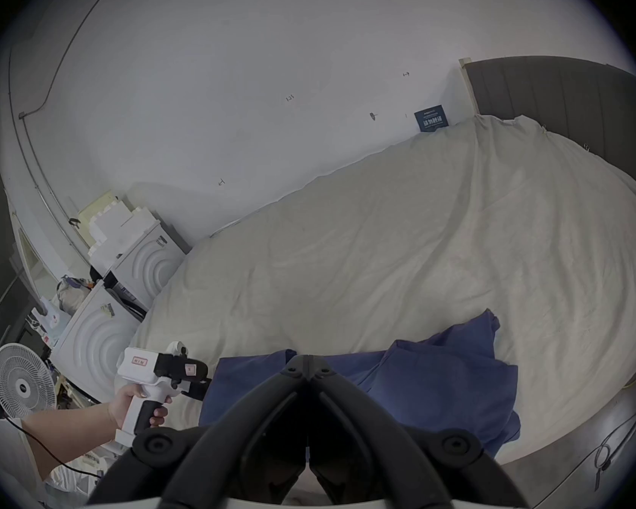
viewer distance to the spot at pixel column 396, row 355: 24.2 centimetres
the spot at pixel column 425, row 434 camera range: 5.1 centimetres
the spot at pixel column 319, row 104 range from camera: 95.5 centimetres
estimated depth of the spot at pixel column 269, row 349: 37.2 centimetres
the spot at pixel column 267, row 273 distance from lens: 57.8 centimetres
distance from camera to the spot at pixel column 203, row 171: 120.3 centimetres
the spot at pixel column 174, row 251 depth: 137.1 centimetres
